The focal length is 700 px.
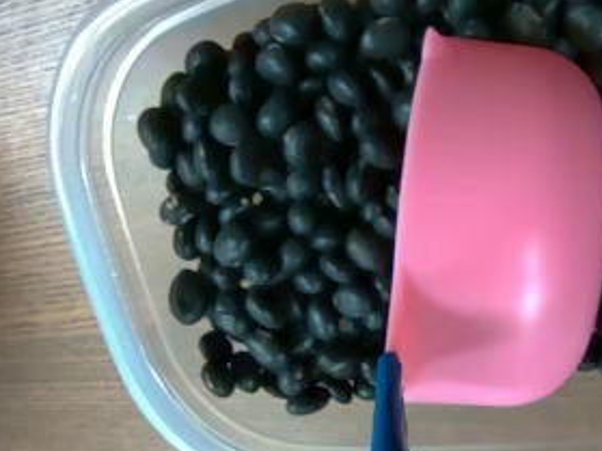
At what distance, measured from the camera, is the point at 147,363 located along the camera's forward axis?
0.165 m

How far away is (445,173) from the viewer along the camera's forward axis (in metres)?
0.119

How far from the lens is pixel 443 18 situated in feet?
0.462

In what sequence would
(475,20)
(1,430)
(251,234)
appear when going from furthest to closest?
1. (1,430)
2. (251,234)
3. (475,20)

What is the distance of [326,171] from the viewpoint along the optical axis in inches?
5.99

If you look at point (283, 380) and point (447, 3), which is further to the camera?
point (283, 380)

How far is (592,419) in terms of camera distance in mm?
198

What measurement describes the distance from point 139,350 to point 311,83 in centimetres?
7.2

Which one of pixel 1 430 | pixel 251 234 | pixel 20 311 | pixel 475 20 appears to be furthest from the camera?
pixel 1 430

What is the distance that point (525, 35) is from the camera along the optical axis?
0.440 feet

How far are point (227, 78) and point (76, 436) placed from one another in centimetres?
19.0

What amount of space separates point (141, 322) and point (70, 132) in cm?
4.4

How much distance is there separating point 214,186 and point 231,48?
0.031 metres

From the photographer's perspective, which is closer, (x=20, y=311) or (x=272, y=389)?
(x=272, y=389)

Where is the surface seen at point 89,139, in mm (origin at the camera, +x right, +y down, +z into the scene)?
(-44, -18, 157)

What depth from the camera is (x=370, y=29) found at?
0.476 feet

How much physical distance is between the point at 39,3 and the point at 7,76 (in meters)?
0.029

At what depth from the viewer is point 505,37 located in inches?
5.37

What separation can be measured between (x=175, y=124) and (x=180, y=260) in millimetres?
32

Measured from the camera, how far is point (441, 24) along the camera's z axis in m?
0.141

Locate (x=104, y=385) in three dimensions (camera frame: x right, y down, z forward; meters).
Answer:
(-0.073, 0.061, 0.276)

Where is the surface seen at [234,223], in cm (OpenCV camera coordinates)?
(-1.4, 0.0, 16.1)

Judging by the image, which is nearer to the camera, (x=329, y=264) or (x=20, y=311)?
(x=329, y=264)
